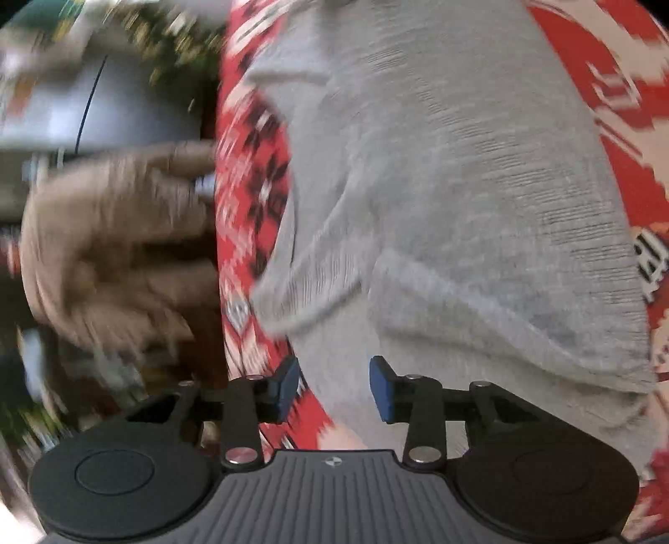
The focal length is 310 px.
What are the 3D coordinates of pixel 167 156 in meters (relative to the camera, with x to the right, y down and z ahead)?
(-0.464, -0.377, 0.718)

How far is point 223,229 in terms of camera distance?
32.3 cm

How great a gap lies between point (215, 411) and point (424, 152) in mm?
180

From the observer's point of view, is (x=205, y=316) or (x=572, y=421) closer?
(x=572, y=421)

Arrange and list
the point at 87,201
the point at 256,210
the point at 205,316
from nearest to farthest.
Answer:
the point at 256,210, the point at 87,201, the point at 205,316

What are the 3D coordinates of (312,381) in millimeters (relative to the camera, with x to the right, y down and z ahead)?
(-17, 69, 234)

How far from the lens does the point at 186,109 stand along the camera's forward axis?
1.156 meters

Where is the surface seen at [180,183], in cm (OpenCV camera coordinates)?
(-42.6, -29.9, 74.8)

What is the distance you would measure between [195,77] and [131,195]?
817 mm

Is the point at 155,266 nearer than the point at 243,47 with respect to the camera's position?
No

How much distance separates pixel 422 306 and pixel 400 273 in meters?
0.025

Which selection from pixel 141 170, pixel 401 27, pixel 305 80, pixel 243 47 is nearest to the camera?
pixel 401 27

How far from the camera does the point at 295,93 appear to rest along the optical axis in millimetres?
243

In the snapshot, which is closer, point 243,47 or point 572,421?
point 572,421

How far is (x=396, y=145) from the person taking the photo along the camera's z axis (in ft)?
0.617

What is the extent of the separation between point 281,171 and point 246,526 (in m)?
0.272

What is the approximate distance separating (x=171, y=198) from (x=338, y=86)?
642 mm

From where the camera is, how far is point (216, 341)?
4.059 feet

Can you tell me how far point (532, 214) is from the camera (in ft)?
0.454

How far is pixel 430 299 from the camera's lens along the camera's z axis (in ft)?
0.583

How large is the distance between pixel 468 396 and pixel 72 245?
0.788 m

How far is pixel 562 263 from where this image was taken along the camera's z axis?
0.423 feet

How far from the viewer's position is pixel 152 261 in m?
0.800
